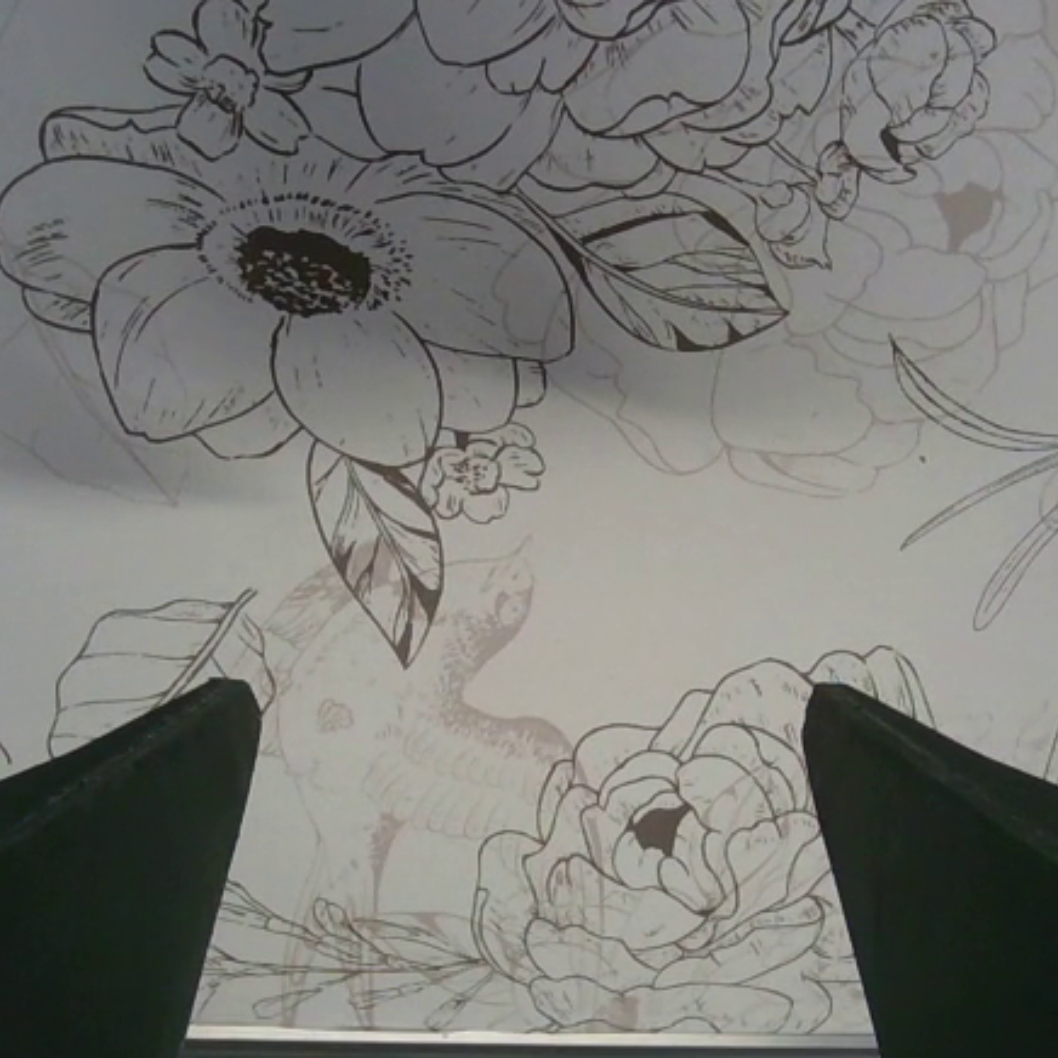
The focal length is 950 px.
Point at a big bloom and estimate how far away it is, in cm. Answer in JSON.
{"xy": [263, 297], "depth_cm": 17.0}
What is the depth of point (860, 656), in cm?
22.9
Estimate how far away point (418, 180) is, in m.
0.167
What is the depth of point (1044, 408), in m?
0.210
